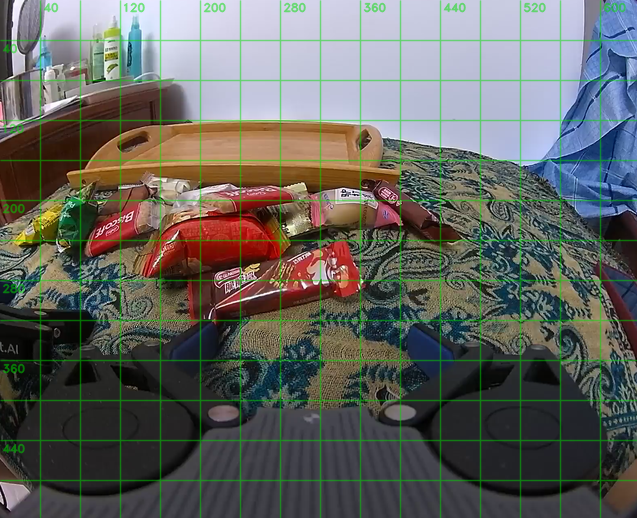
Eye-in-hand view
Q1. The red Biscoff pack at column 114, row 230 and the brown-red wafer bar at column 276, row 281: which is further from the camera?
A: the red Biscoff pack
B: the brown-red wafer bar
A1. A

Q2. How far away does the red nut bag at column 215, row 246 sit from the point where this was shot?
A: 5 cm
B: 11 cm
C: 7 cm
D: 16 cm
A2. D

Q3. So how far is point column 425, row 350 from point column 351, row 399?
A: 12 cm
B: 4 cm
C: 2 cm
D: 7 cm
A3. B

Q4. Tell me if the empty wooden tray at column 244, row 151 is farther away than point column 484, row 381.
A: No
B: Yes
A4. B

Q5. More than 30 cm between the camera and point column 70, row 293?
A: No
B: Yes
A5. A

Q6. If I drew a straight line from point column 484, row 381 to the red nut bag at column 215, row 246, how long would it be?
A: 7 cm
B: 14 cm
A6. B

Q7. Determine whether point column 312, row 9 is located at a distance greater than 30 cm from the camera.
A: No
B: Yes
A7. B

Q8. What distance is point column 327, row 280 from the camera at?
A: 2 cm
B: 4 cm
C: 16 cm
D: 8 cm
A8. C

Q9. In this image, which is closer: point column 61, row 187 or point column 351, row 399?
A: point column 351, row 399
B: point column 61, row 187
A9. A

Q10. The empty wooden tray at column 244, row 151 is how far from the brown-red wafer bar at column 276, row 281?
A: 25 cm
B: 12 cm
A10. A

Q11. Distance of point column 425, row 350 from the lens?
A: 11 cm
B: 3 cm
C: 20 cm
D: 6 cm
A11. A

